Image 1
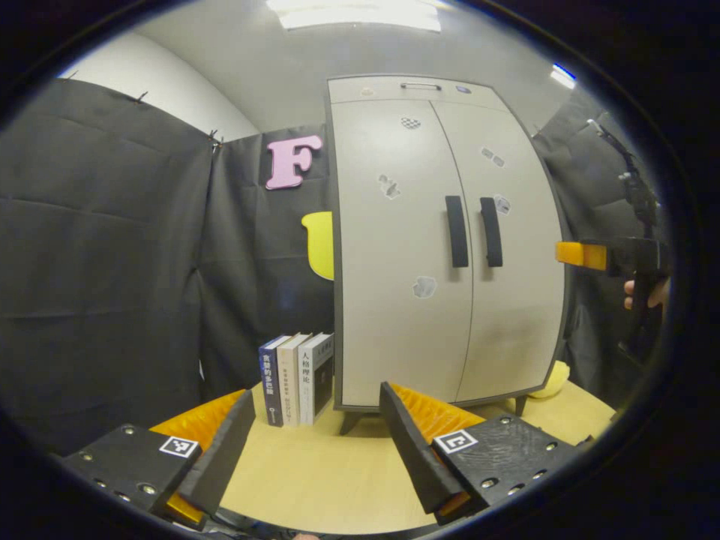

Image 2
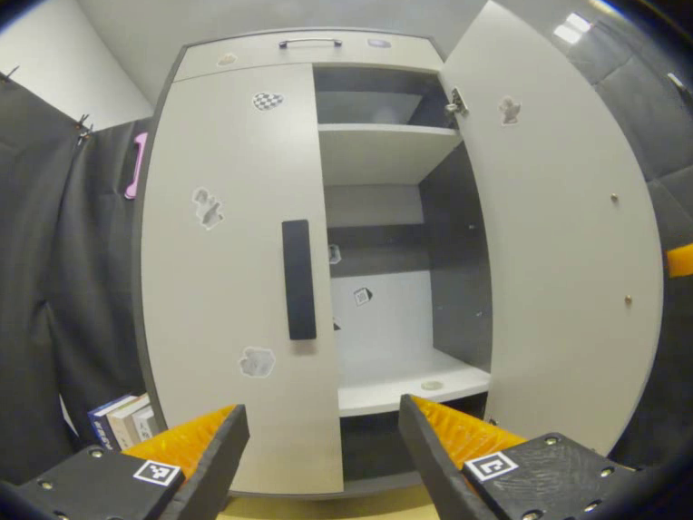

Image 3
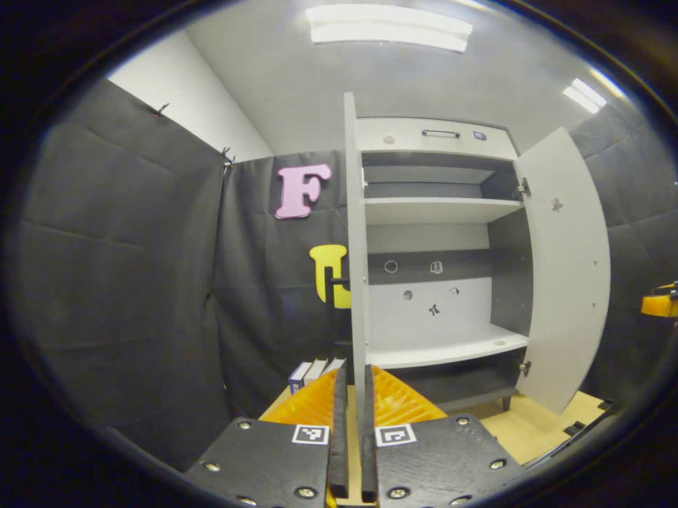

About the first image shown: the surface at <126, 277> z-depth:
565 mm
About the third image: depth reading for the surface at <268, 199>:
1173 mm
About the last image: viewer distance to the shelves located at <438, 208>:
605 mm
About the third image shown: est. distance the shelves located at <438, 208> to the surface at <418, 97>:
2200 mm
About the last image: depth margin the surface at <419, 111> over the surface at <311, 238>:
912 mm
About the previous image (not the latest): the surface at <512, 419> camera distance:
337 mm
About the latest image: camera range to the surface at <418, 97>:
1772 mm
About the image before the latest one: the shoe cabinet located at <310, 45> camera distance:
430 mm
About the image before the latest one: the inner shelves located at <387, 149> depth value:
515 mm
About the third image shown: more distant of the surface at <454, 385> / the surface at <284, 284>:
the surface at <284, 284>
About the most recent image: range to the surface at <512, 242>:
613 mm
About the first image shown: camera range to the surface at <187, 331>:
835 mm
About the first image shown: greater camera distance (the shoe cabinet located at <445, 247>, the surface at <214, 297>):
the surface at <214, 297>
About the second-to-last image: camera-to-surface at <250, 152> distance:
378 mm
